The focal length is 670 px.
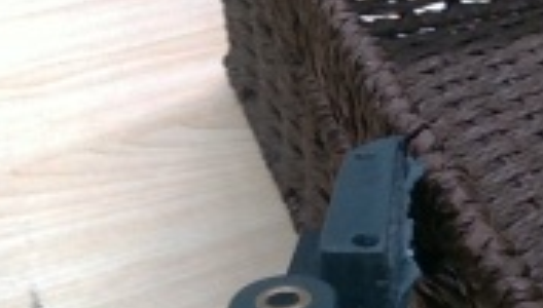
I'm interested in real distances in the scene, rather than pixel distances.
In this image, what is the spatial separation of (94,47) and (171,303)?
144 millimetres

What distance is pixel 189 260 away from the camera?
0.24 metres

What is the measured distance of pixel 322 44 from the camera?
147 millimetres

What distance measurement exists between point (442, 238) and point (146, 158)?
196 mm

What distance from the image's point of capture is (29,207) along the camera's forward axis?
26.4cm

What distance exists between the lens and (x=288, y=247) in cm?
24.1

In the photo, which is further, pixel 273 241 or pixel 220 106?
pixel 220 106

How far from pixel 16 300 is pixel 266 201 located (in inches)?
3.41

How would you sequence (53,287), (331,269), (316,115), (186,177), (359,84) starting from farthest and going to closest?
(186,177) > (53,287) > (316,115) > (359,84) > (331,269)

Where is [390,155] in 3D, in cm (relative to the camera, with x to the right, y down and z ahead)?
(1.7, 0.0, 9.4)

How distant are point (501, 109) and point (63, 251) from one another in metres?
0.17

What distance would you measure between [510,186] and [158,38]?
17.7 centimetres

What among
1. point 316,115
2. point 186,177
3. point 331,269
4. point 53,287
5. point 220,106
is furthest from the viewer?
point 220,106

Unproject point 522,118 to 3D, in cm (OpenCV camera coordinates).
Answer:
(10.1, -1.4, 25.7)

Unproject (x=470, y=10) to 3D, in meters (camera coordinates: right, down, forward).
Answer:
(0.091, -0.066, 0.296)

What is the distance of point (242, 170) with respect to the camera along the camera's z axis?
0.27 m

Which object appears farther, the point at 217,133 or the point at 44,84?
the point at 44,84

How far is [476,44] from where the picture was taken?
0.29 meters

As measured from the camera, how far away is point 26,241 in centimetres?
25.3

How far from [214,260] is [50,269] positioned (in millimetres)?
53

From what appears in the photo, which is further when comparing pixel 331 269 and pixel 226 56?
pixel 226 56

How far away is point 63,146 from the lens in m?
0.28

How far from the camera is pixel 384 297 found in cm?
7.5
